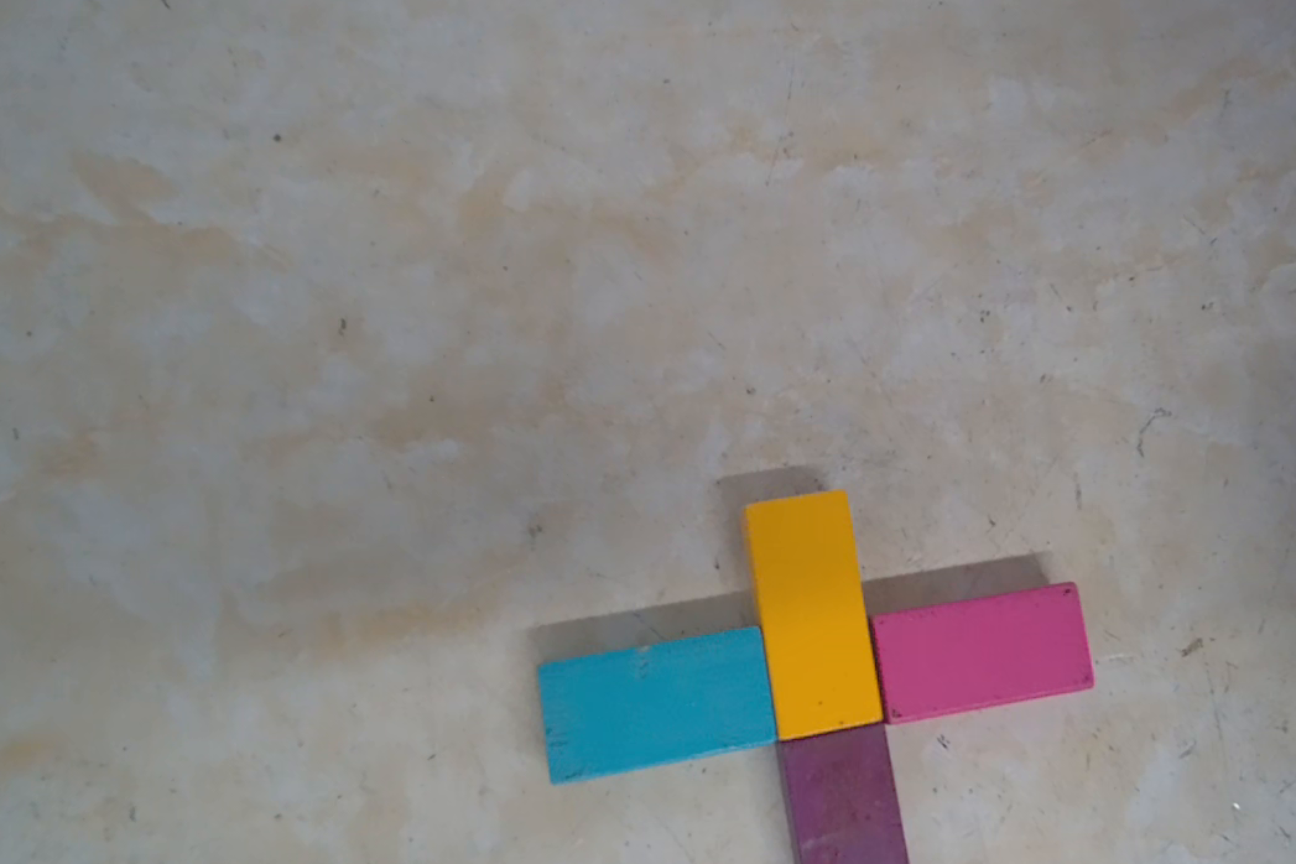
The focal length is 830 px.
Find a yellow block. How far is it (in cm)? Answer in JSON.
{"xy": [799, 532], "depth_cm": 22.5}
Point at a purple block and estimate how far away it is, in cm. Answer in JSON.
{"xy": [832, 769], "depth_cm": 21.9}
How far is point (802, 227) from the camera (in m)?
0.251
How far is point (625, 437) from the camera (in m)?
0.237
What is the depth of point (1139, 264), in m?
0.262
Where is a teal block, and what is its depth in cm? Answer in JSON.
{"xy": [667, 702], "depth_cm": 21.6}
